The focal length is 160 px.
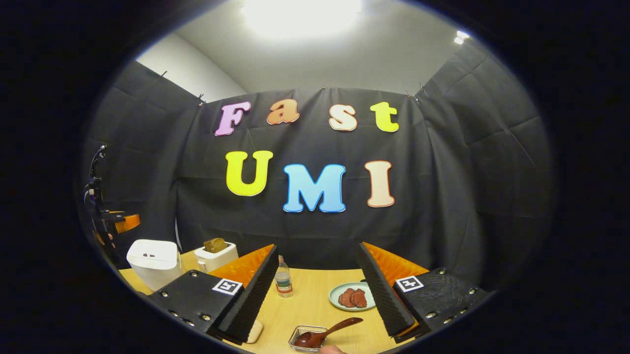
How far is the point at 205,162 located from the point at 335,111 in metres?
0.990

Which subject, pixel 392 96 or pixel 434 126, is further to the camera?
pixel 392 96

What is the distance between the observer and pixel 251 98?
1.003 meters

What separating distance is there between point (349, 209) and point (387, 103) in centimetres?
89.1

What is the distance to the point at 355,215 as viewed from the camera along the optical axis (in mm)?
819

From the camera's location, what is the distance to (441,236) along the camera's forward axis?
565 millimetres

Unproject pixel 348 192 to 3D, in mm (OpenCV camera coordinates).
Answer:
(176, 79, 850)

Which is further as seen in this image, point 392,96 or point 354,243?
point 392,96

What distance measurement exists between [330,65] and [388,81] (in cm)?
89.5

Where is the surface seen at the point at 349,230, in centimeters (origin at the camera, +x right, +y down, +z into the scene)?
(18.0, 31.2, 80.7)

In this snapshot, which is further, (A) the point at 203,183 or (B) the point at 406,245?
(A) the point at 203,183

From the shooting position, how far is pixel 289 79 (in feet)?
6.953

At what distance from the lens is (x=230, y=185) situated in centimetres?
90.5

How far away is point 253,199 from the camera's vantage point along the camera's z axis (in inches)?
35.14

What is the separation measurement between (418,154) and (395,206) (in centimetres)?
39.5

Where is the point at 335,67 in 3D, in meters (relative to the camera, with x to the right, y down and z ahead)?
(0.285, -1.882, 1.737)

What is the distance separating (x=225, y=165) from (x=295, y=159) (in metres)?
0.477

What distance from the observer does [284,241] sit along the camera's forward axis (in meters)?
0.835

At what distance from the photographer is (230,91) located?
2.063 metres

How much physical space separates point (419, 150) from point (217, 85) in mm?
2906

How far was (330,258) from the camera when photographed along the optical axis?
2.581 ft
